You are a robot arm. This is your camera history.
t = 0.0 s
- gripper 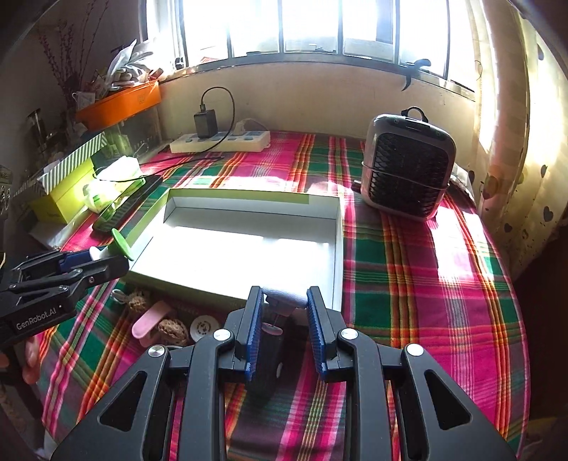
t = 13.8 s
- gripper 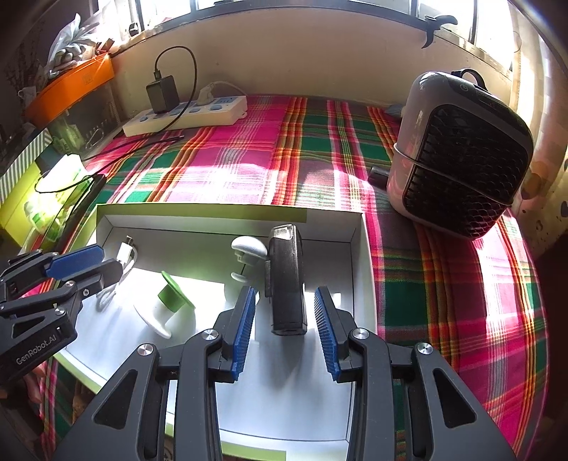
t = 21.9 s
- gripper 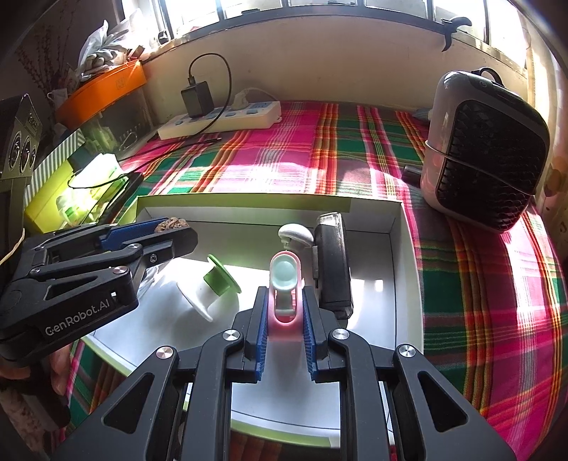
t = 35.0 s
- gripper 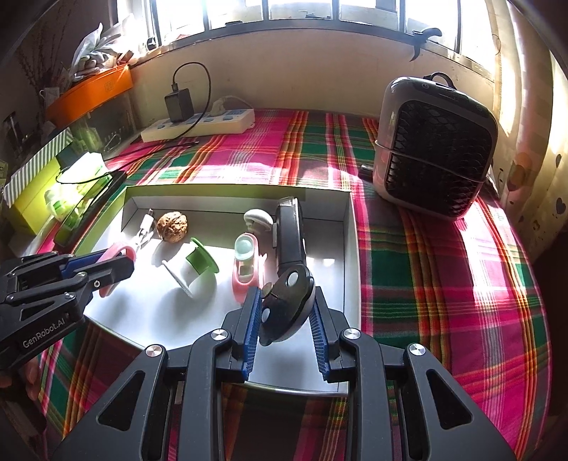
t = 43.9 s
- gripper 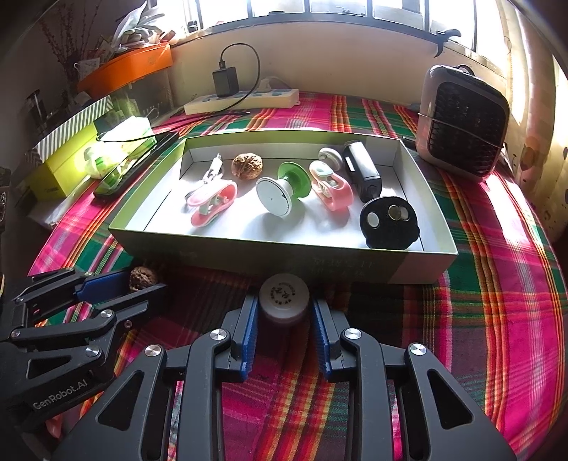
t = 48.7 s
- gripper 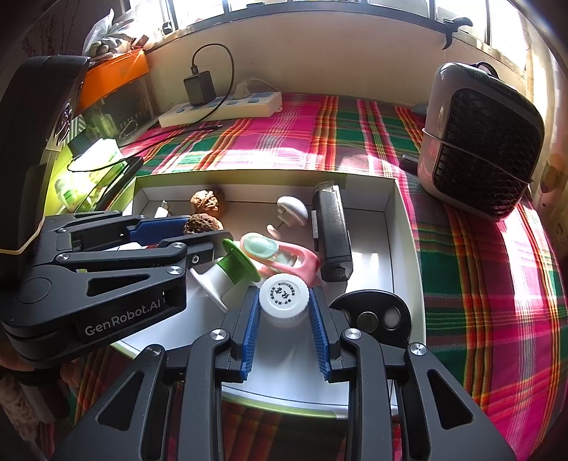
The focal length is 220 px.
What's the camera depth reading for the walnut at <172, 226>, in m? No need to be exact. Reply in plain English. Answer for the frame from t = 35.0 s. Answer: Judging by eye, the walnut at <172, 226> is 0.17 m from the camera.
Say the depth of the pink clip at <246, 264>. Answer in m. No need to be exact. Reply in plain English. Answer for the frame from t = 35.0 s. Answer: The depth of the pink clip at <246, 264> is 0.15 m.
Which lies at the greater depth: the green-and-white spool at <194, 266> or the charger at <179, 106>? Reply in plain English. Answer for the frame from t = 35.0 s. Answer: Between the green-and-white spool at <194, 266> and the charger at <179, 106>, the greater distance from the camera belongs to the charger.
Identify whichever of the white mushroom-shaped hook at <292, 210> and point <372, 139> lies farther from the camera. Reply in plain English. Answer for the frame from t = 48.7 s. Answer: Of the white mushroom-shaped hook at <292, 210> and point <372, 139>, the more distant from the viewpoint is point <372, 139>.
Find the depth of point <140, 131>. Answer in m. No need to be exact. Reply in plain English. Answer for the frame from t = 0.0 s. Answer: From where the picture was taken, point <140, 131> is about 0.48 m away.
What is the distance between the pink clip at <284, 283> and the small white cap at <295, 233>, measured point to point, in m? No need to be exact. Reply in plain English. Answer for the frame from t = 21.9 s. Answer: A string stretched from the pink clip at <284, 283> to the small white cap at <295, 233> would measure 0.04 m.
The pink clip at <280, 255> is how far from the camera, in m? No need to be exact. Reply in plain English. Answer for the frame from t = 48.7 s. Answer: Relative to the camera, the pink clip at <280, 255> sits at a depth of 0.13 m.
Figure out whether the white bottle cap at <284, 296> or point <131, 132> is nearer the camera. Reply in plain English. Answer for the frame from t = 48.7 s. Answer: Of the two, point <131, 132> and the white bottle cap at <284, 296>, the one nearest the camera is the white bottle cap at <284, 296>.
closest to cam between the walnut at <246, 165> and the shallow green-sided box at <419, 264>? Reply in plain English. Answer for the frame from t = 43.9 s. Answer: Of the walnut at <246, 165> and the shallow green-sided box at <419, 264>, nearest the camera position is the shallow green-sided box.
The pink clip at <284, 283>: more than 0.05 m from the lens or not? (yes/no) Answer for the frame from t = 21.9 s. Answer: yes
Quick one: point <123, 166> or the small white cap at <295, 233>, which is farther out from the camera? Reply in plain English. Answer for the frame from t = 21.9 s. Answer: Seen from the camera, of the small white cap at <295, 233> and point <123, 166> the further one is point <123, 166>.
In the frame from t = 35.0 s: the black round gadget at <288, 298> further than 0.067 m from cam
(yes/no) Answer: yes
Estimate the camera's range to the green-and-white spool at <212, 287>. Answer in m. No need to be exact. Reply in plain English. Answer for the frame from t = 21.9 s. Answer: Seen from the camera, the green-and-white spool at <212, 287> lies at a depth of 0.13 m.
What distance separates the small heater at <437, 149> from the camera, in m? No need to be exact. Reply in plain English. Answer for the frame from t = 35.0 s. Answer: The depth at the small heater at <437, 149> is 0.14 m.
